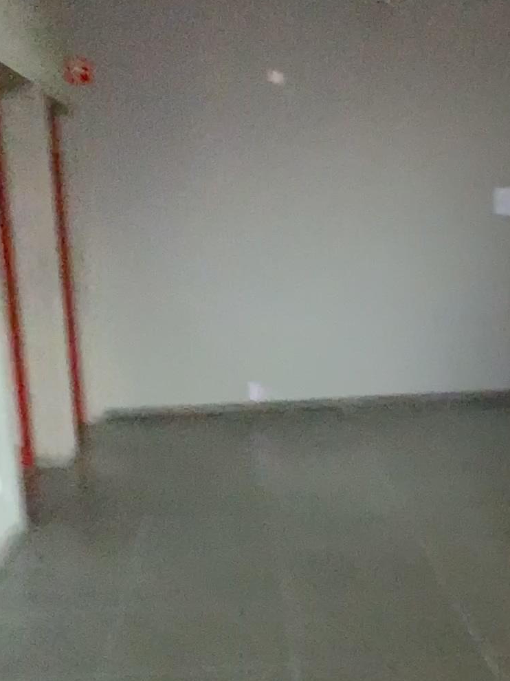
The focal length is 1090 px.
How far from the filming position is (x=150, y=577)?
4.82m

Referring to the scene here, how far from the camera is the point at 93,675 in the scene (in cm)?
379

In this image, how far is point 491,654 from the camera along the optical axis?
3.80 metres

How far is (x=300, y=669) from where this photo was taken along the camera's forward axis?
147 inches

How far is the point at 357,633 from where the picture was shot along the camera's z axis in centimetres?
405

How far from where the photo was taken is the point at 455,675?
364 cm
